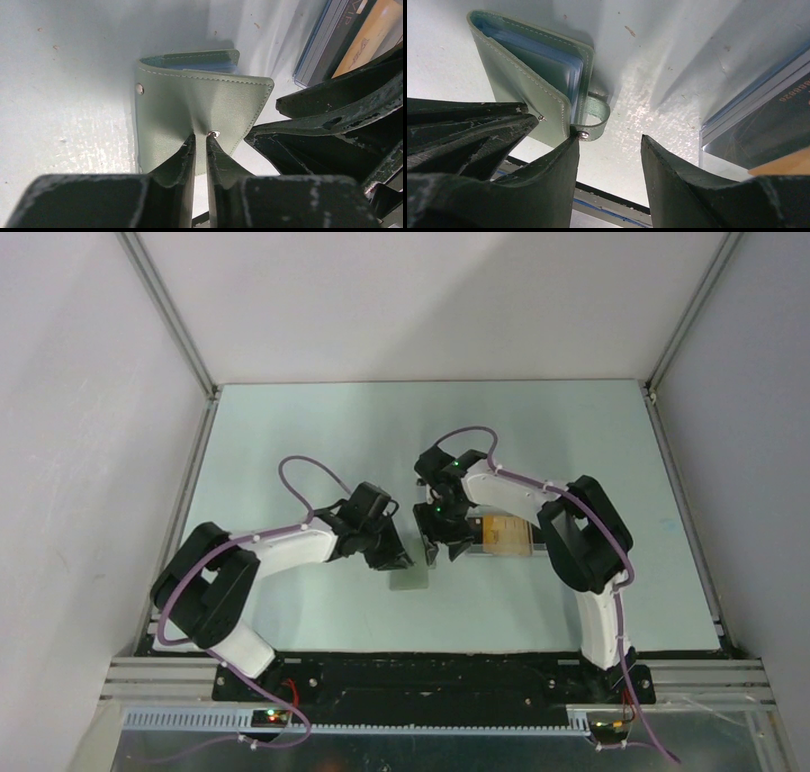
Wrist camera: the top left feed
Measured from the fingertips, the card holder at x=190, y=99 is 4 cm away.
